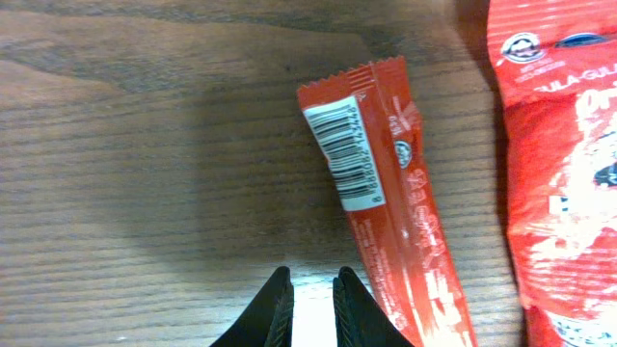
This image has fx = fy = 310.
In the picture from the camera on the wrist, what's the up/down difference between the red packet seen at (x=359, y=107) and the gripper's direction line (cm)? No need to be exact.
=> 5 up
In this wrist-cam shot, is the red packet seen at (x=359, y=107) right of the fingers?
=> yes
From this vantage point, how far off is the red packet seen at (x=359, y=107) (cm)? No need to be exact. Digits only.
=> 9
